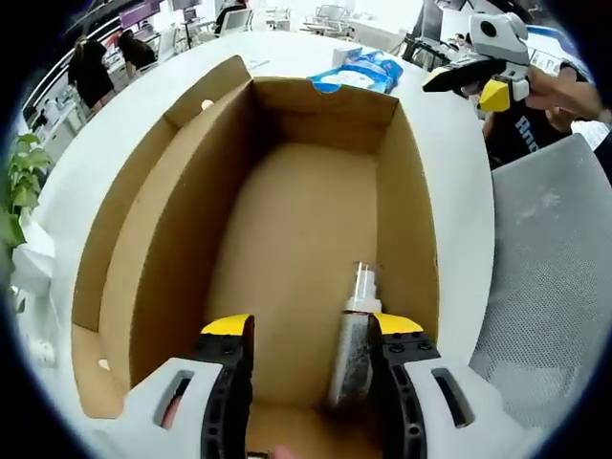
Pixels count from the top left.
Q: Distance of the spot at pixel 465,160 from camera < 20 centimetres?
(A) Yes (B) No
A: B
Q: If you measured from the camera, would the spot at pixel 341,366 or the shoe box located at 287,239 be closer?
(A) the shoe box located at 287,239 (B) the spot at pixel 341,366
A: B
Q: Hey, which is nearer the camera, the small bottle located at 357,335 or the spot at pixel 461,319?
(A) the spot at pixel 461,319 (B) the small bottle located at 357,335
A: B
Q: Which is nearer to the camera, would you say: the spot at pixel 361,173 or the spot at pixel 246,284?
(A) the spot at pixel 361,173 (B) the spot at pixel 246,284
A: B
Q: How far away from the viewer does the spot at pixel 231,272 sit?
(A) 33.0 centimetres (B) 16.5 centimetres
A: B
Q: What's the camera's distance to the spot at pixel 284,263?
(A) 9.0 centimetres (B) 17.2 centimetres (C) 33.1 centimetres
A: B
